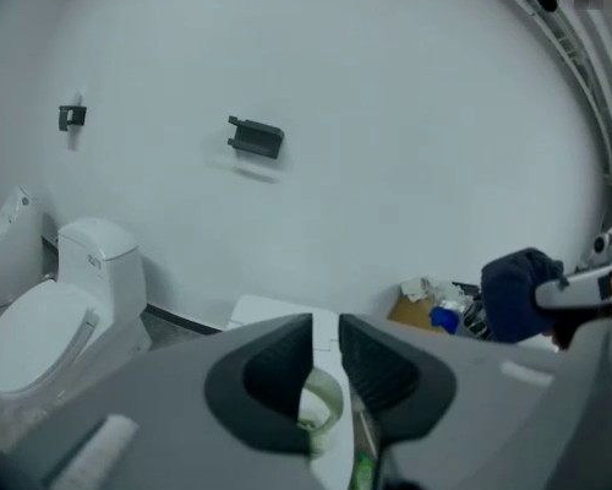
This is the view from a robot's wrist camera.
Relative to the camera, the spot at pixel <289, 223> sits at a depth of 70.6cm.
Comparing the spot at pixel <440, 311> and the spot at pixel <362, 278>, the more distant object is the spot at pixel <362, 278>.
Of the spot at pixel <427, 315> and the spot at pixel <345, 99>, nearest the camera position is the spot at pixel <345, 99>.
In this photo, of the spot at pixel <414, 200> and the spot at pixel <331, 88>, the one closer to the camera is the spot at pixel <331, 88>.
